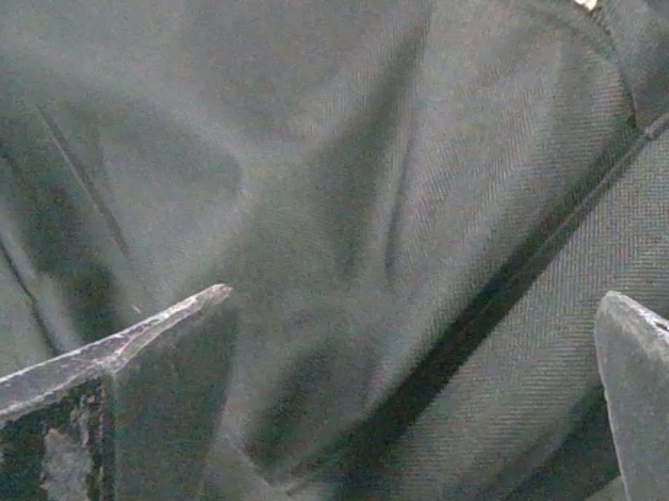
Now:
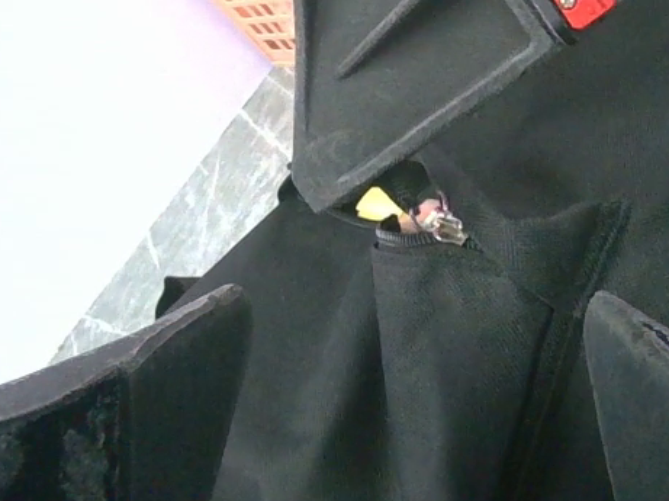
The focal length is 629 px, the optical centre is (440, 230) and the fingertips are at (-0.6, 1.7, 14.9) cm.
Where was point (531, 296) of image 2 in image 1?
[627, 92]
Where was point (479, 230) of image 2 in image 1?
[615, 5]
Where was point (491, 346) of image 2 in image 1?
[568, 125]
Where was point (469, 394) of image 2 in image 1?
[520, 167]
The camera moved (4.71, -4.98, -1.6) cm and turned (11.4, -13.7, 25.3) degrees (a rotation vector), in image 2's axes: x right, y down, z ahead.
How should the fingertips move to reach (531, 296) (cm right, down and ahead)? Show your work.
In image 1: (627, 92)
Lens distortion: small
Corrected for the turn = (627, 92) rotated by (-11.4, 13.7, -25.3) degrees = (734, 105)
Shift in x = 734 - 531 = 203 px
Pixels from centre = 734 - 440 = 294 px
Depth = (focal length * move right - pixels from centre * move ahead) / shift = (629 * 4.71 - 294 * (-1.6)) / 203 = (2962.59 - (-470.4)) / 203 = 3432.99 / 203 = 16.9 cm
Right of the camera = (x - centre x) * depth / focal length = (531 - 440) * 16.9 / 629 = 2.4 cm
Down from the camera = (y - centre y) * depth / focal length = (296 - 230) * 16.9 / 629 = 1.8 cm
From the fingertips = (right, down, depth) - fingertips = (2.4, 1.8, 16.9) - (-0.6, 1.7, 14.9) = (3.0, 0.1, 2.0) cm
Between the fingers? maybe
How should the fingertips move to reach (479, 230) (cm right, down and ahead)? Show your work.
In image 1: (615, 5)
Lens distortion: small
Corrected for the turn = (615, 5) rotated by (-11.4, 13.7, -25.3) degrees = (677, 37)
Shift in x = 677 - 479 = 198 px
Pixels from centre = 677 - 440 = 237 px
Depth = (focal length * move right - pixels from centre * move ahead) / shift = (629 * 4.71 - 237 * (-1.6)) / 198 = (2962.59 - (-379.2)) / 198 = 3341.79 / 198 = 16.9 cm
Right of the camera = (x - centre x) * depth / focal length = (479 - 440) * 16.9 / 629 = 1.0 cm
Down from the camera = (y - centre y) * depth / focal length = (230 - 230) * 16.9 / 629 = 0.0 cm
From the fingertips = (right, down, depth) - fingertips = (1.0, 0.0, 16.9) - (-0.6, 1.7, 14.9) = (1.6, -1.7, 2.0) cm
Between the fingers? no
